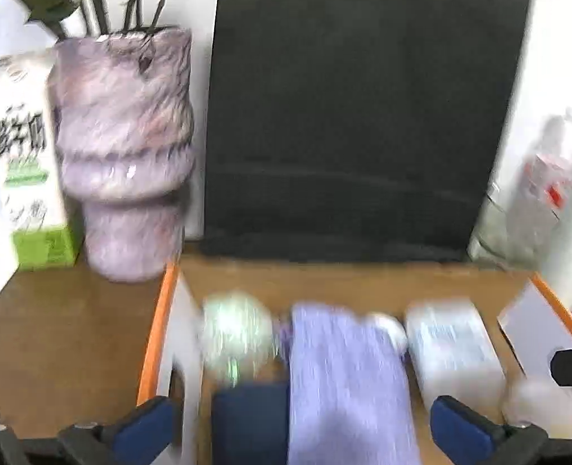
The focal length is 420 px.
Measured from the camera, the brown worktop at column 48, row 337 is 334 millimeters away.
Of pixel column 550, row 187 and the milk carton at column 26, row 173, the shallower in depth is the milk carton at column 26, row 173.
The picture puts pixel column 221, row 316 at a depth of 304 millimeters.
